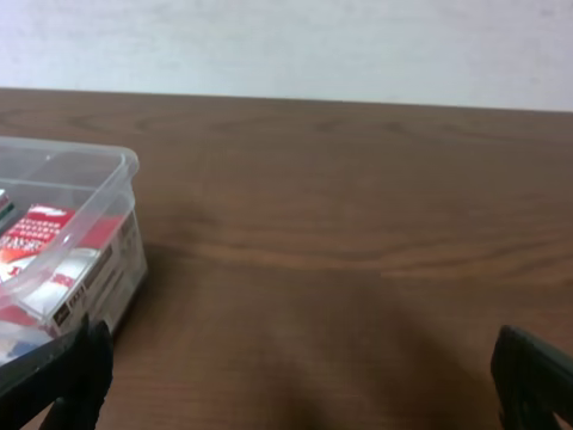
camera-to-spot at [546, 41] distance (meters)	0.490
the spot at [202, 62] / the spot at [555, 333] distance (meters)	0.522
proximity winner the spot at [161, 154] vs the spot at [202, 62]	spot at [161, 154]
